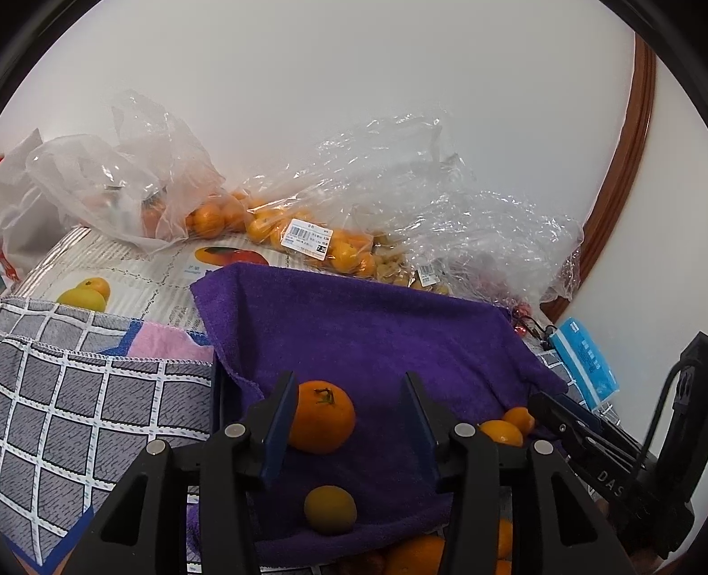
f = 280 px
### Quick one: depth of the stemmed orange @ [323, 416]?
I'd say 13.1 centimeters.

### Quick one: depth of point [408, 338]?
I'd say 26.8 centimeters.

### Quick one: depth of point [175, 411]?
I'd say 12.5 centimeters.

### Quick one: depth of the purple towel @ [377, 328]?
I'd say 26.2 centimeters.

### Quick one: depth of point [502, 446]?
I'd say 6.6 centimeters.

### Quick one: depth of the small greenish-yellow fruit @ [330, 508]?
I'd say 9.9 centimeters.

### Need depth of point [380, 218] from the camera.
35.0 centimeters or so.

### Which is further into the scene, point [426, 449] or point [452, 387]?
Looks like point [452, 387].

